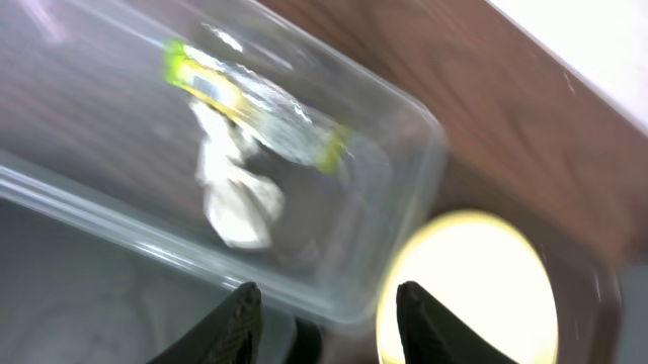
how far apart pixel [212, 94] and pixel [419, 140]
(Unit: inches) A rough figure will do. Approx. 7in.
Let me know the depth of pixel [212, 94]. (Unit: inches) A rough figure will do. Approx. 9in.
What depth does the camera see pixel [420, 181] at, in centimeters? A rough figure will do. Approx. 30cm.
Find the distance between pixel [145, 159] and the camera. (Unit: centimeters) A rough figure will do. Approx. 23cm.
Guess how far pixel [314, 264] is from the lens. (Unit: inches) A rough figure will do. Approx. 10in.
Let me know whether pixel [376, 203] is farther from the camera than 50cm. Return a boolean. False
